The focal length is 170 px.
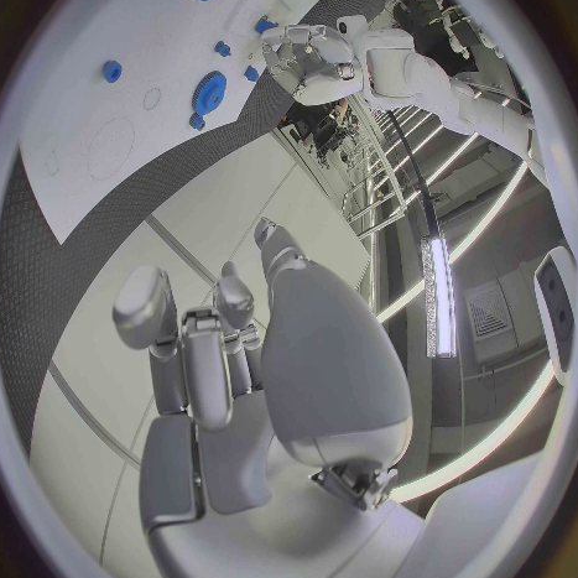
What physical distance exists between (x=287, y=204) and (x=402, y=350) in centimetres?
211.9

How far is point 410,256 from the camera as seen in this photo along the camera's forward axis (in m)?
2.345

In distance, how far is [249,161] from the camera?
3.351ft

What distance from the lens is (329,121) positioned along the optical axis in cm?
134.7

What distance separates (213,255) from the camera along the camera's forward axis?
95.0 centimetres

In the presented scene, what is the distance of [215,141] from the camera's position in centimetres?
31.8

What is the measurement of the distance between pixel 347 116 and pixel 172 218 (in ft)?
6.640

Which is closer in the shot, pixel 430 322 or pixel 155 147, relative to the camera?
pixel 155 147

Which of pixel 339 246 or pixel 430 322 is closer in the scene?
pixel 430 322

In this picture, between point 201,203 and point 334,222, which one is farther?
point 334,222

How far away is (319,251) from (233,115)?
43.99 inches

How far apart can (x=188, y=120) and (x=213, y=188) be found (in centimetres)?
85.5

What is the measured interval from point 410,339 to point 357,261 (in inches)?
53.53

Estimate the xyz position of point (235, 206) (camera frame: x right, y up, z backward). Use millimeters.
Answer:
(-346, 436, -1015)

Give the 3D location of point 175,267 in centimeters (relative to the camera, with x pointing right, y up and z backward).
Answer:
(-63.9, 9.6, -81.2)

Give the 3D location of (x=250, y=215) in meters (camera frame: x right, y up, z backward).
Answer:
(-0.259, 0.398, -1.082)

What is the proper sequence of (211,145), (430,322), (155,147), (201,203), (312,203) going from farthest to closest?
1. (312,203)
2. (201,203)
3. (430,322)
4. (211,145)
5. (155,147)

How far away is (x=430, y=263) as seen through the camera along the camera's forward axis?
1.702 ft

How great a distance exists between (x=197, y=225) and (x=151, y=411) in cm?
110.1

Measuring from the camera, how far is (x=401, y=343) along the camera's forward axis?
6.615 ft

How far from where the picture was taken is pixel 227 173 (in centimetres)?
95.5

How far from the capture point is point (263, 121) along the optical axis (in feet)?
1.503

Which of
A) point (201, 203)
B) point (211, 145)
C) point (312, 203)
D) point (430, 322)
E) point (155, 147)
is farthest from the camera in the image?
point (312, 203)
